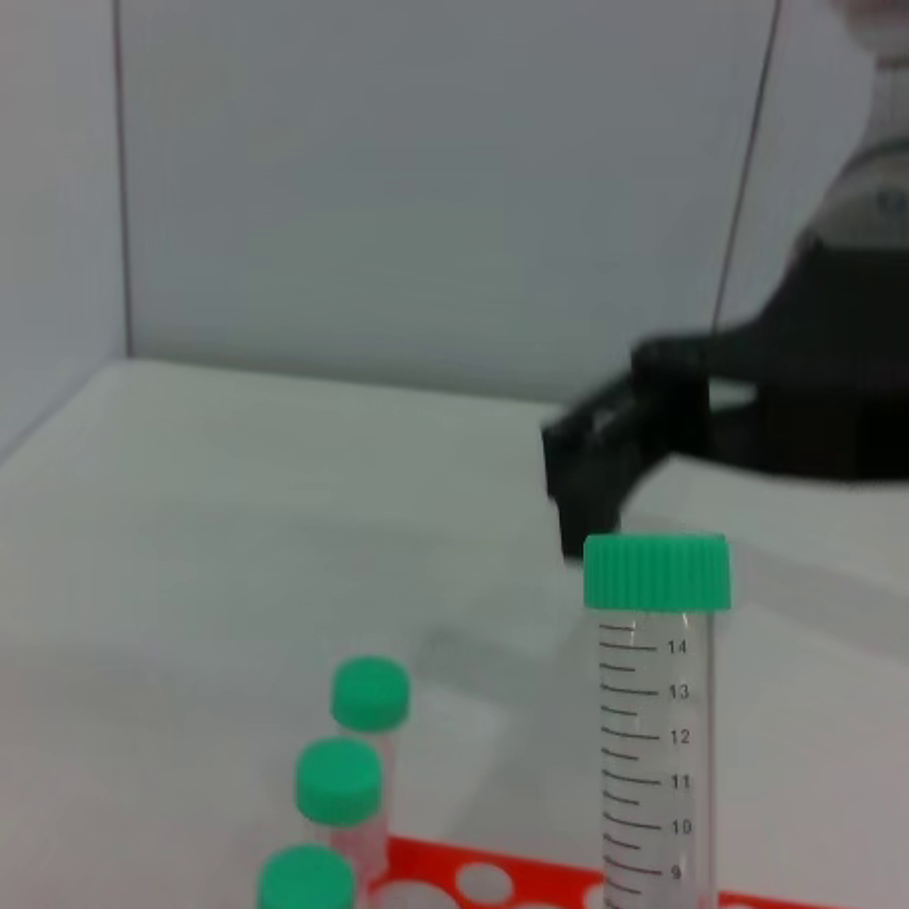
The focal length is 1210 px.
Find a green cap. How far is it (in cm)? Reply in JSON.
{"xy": [306, 898], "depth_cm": 25.1}
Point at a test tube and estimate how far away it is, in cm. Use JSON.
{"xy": [372, 684], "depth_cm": 32.0}
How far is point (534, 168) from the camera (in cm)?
73.1
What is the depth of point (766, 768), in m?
0.48
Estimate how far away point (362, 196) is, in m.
0.75
